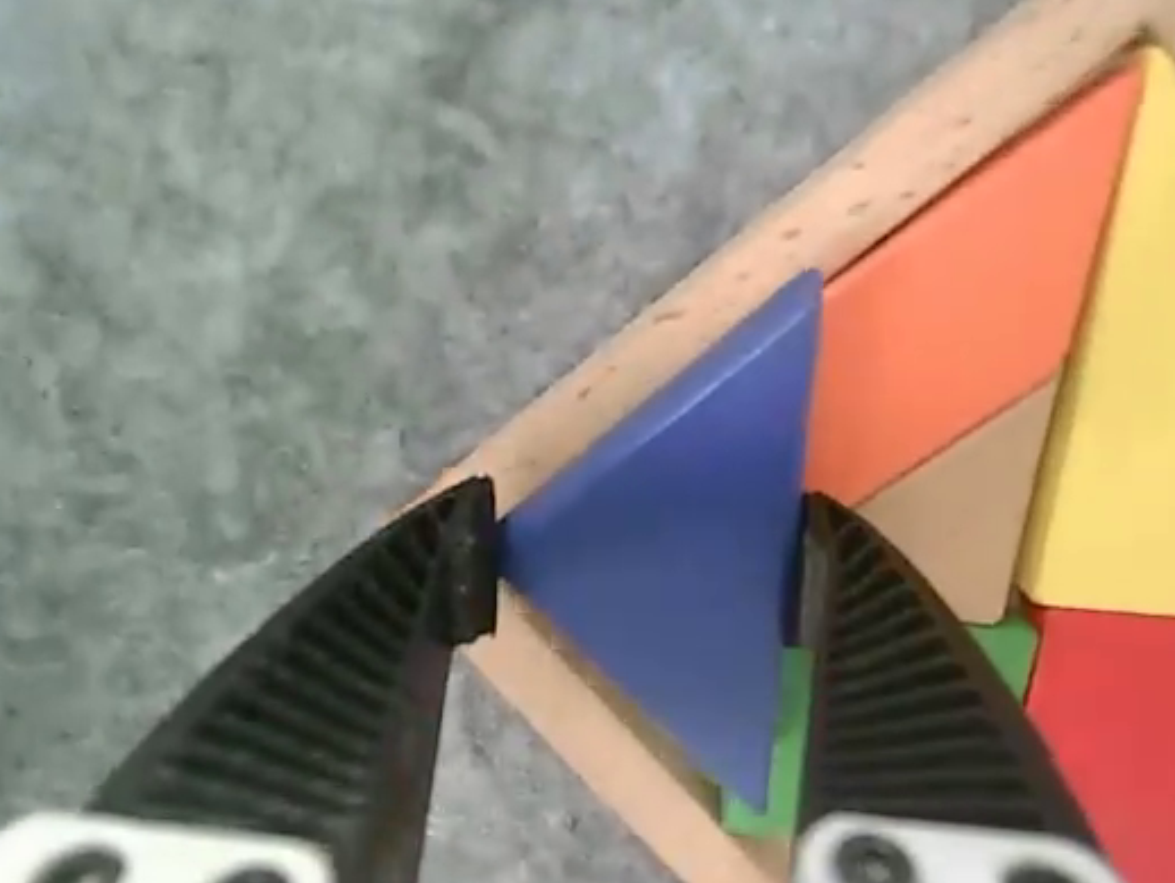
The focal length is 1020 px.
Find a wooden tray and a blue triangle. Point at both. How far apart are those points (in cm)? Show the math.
Wooden tray: pixel (951, 98), depth ≈ 12.4 cm
Blue triangle: pixel (692, 543), depth ≈ 12.3 cm
Gap across the image ≈ 6.2 cm
Depth gap = 12.4 - 12.3 = 0.1 cm
Straight-line distance = √(gap across the image² + depth gap²) = √(6.2² + 0.1²) = 6.2 cm
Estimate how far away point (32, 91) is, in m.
0.133
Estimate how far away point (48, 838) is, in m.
0.073
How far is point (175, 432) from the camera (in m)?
0.142
